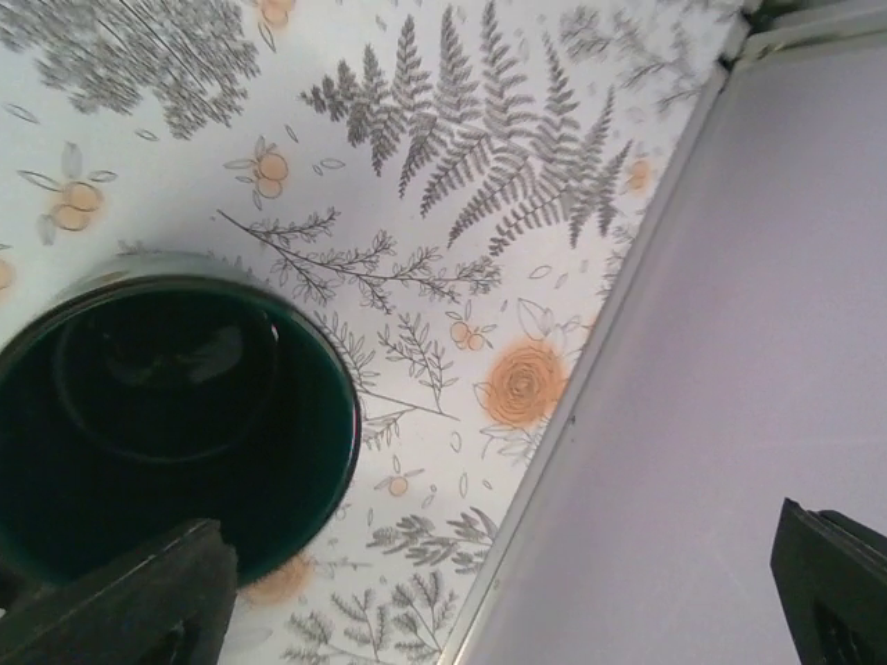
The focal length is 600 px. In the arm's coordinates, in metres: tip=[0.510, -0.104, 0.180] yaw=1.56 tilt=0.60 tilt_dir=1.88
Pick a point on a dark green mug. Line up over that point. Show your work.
Dark green mug: pixel (165, 405)
Spot straight below the gripper: (354, 394)
Gap right in the image ≈ -0.047 m
Gap up in the image ≈ -0.021 m
Image right, in the arm's axes = (cos(yaw), sin(yaw)) = (cos(1.56), sin(1.56)) = (0.011, 1.000)
Image up, in the arm's axes = (-sin(yaw), cos(yaw)) = (-1.000, 0.011)
Move = gap right * image right + gap up * image up = -0.047 * (0.011, 1.000) + (-0.021) * (-1.000, 0.011) = (0.020, -0.047) m
New position = tip + move = (0.510, -0.104) + (0.020, -0.047) = (0.530, -0.151) m
Length of the move = sqrt(0.020^2 + (-0.047)^2) = 0.051 m
Lined up already (within 0.02 m)? 0.051 >= 0.02, so no
